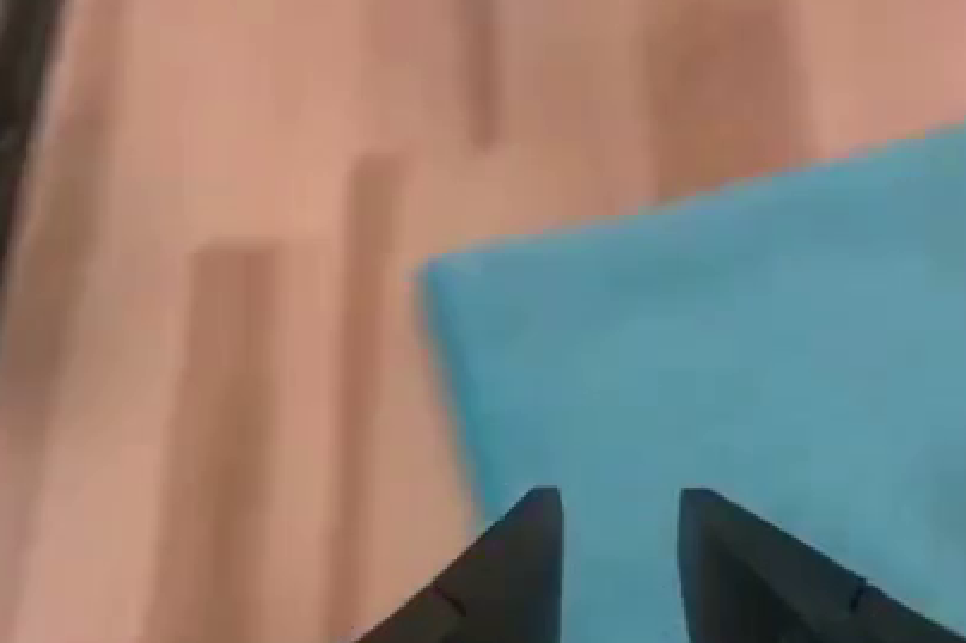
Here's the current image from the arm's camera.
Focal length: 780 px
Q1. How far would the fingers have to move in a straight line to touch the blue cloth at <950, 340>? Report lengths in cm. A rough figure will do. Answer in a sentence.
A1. The straight-line distance between the gripper tips and the blue cloth at <950, 340> is 13 centimetres.

